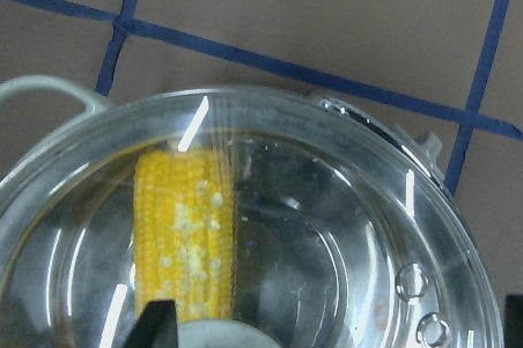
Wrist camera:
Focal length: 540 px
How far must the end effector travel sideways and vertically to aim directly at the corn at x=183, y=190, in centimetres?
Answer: Left 6 cm, up 1 cm
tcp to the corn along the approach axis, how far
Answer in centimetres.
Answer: Approx. 9 cm
